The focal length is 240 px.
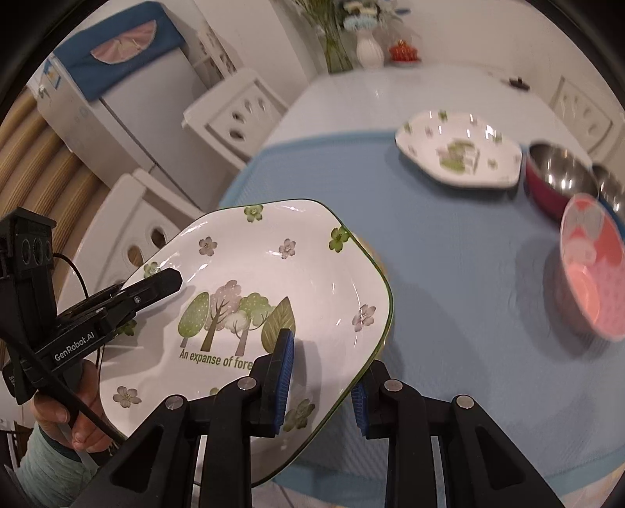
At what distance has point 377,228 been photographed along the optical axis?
249 millimetres

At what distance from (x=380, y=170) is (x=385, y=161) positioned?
22 mm

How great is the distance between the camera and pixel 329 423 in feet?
0.574

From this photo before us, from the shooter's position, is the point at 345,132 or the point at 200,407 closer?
the point at 200,407

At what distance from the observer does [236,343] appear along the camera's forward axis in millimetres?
135

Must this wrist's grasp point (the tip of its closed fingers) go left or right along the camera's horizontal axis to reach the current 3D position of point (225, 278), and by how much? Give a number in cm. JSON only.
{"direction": "left", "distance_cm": 6.3}

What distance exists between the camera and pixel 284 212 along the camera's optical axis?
0.153 m

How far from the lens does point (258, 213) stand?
158 mm

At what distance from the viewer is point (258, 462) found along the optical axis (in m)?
0.071

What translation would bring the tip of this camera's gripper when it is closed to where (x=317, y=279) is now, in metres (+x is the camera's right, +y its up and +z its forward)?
(0.000, 0.035, 0.009)

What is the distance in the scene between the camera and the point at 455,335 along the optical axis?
0.175m

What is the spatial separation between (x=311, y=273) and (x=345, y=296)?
0.094 ft

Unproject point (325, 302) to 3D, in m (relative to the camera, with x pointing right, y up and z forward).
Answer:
(0.006, -0.014, 0.129)

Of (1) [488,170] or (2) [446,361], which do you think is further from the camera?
(1) [488,170]

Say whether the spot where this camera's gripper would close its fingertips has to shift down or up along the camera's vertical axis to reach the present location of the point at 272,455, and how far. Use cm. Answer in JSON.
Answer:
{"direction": "down", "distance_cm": 3.4}

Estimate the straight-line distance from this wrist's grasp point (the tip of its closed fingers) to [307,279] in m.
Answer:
0.037

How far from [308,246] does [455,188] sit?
21.4 centimetres

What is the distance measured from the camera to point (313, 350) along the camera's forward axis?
0.379ft

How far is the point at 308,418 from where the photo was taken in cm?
8.8

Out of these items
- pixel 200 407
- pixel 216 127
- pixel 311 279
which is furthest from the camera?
pixel 216 127

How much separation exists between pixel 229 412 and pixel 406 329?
168mm

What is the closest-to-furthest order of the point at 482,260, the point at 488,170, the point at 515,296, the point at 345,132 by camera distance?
the point at 515,296 < the point at 482,260 < the point at 488,170 < the point at 345,132

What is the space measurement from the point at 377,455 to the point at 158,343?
0.624 ft

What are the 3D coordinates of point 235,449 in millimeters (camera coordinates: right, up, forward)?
(-20, -45, 48)

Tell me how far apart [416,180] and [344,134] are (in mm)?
171

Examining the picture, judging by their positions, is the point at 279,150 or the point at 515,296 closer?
the point at 515,296

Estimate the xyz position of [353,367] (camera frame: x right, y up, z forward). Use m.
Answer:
(0.016, -0.037, 0.091)
